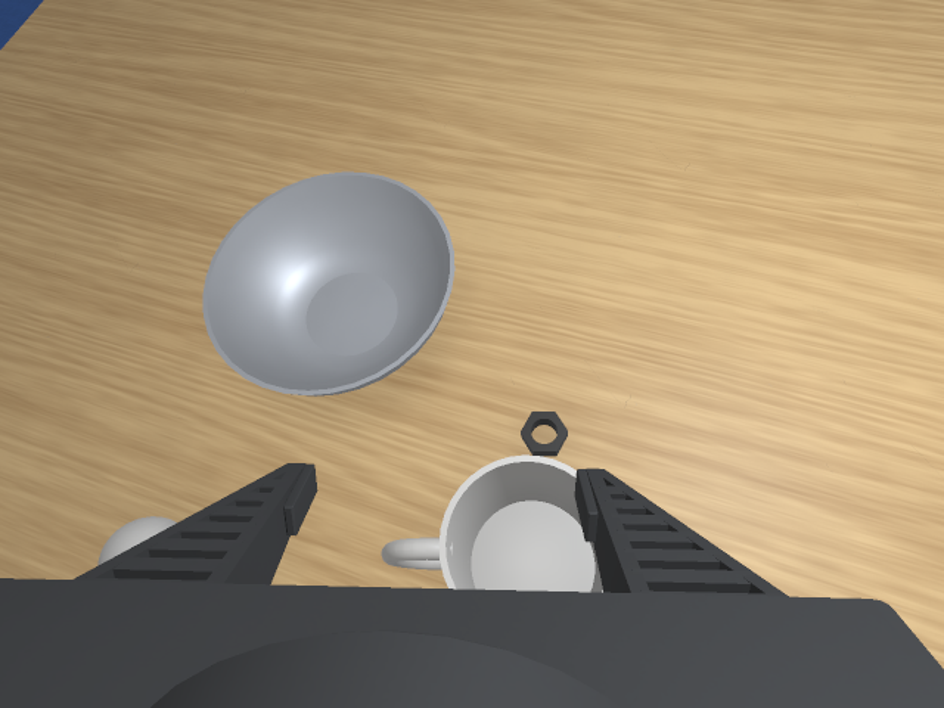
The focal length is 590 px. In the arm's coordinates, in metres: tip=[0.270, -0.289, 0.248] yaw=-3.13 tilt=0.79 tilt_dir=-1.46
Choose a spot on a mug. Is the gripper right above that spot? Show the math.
Mug: at (509, 533)
Where the gripper would land if lowered vertically: (501, 558)
Error right in the image: about 0.005 m
Error up in the image: about 0.014 m
Image right, in the arm's axes = (cos(yaw), sin(yaw)) = (cos(-3.13), sin(-3.13)) = (-1.000, -0.012)
Image up, in the arm's axes = (-sin(yaw), cos(yaw)) = (0.012, -1.000)
Move = error right * image right + error up * image up = 0.005 * (-1.000, -0.012) + 0.014 * (0.012, -1.000) = (-0.005, -0.014) m
New position = tip + move = (0.270, -0.289) + (-0.005, -0.014) = (0.265, -0.303) m
Length of the move = sqrt((-0.005)^2 + (-0.014)^2) = 0.015 m
Lined up (within 0.02 m)? 0.015 < 0.02, so yes
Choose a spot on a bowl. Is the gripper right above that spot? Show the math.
Bowl: at (329, 283)
Where the gripper would land if lowered vertically: (501, 558)
Error right in the image: about -0.130 m
Error up in the image: about 0.194 m
Image right, in the arm's axes = (cos(yaw), sin(yaw)) = (cos(-3.13), sin(-3.13)) = (-1.000, -0.012)
Image up, in the arm's axes = (-sin(yaw), cos(yaw)) = (0.012, -1.000)
Move = error right * image right + error up * image up = -0.130 * (-1.000, -0.012) + 0.194 * (0.012, -1.000) = (0.132, -0.192) m
New position = tip + move = (0.270, -0.289) + (0.132, -0.192) = (0.402, -0.481) m
Length of the move = sqrt(0.132^2 + (-0.192)^2) = 0.233 m
Lined up (within 0.02 m)? 0.233 >= 0.02, so no
